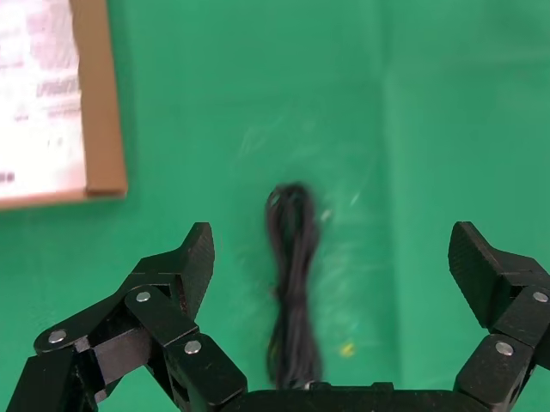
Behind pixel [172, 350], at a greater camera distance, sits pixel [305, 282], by 8.5 in.
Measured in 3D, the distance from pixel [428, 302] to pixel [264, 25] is 10.2 in.
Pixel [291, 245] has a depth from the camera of 11.9 in.
